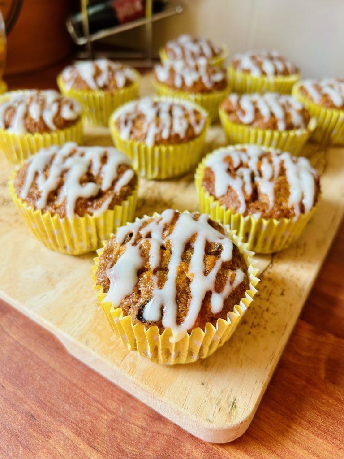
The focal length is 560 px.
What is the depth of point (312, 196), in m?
0.292
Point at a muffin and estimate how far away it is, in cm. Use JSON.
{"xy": [174, 285], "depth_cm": 23.4}
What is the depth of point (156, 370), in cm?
24.3
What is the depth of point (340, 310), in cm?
28.9
